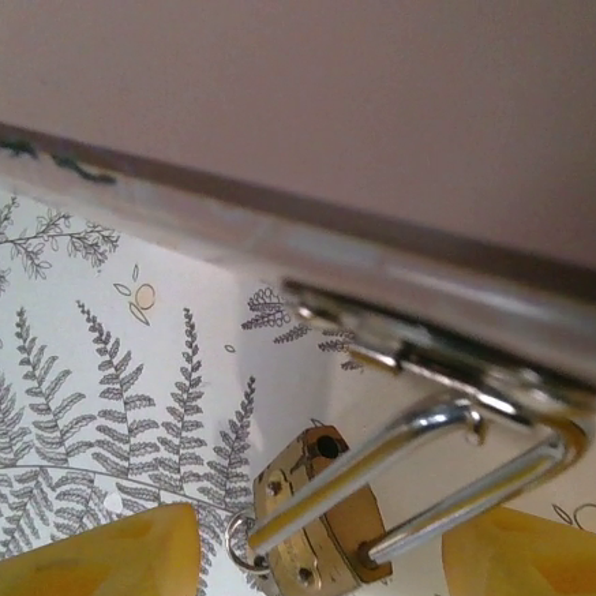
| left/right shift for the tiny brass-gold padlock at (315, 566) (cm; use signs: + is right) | -0.1 |
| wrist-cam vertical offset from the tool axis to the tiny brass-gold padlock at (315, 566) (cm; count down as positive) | 1.5 |
